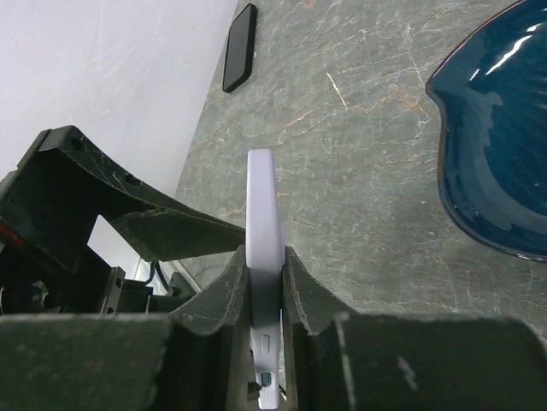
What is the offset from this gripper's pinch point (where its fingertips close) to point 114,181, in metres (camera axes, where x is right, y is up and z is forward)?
(-0.083, 0.034, 0.031)

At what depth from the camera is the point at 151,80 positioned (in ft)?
2.220

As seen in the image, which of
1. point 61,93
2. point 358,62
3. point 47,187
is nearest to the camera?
point 47,187

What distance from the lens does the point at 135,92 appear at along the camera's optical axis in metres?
0.667

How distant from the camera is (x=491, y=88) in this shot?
0.730 feet

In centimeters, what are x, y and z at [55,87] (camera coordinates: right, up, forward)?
(-38.9, 21.3, 59.6)

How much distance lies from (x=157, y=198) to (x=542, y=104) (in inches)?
9.46

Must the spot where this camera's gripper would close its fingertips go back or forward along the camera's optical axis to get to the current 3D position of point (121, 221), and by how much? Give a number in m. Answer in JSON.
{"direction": "forward", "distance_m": 0.048}

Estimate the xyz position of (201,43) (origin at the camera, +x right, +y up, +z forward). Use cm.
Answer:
(-15.1, 34.8, 70.9)

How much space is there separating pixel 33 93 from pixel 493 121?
68.7 cm

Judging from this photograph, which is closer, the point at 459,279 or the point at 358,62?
the point at 459,279

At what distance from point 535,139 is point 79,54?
27.16 inches

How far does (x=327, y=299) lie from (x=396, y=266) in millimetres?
202

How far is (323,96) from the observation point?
0.385m

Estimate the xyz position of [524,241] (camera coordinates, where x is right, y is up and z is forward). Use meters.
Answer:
(0.140, -0.020, 0.183)

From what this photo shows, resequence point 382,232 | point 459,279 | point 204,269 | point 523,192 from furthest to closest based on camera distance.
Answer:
point 204,269, point 382,232, point 459,279, point 523,192

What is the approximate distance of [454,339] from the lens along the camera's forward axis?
0.033m

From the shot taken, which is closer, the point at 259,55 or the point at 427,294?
the point at 427,294

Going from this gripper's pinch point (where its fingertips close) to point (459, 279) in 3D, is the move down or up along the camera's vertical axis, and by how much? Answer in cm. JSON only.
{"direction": "down", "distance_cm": 3.0}

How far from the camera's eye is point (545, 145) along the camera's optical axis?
0.653 feet

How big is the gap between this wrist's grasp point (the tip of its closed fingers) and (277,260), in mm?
36

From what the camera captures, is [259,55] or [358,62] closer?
[358,62]

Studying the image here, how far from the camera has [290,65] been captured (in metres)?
0.456

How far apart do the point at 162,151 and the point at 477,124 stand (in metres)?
0.630

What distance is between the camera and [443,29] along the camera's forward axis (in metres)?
0.282

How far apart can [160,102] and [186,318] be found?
70.2 centimetres

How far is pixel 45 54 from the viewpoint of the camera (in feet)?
1.890
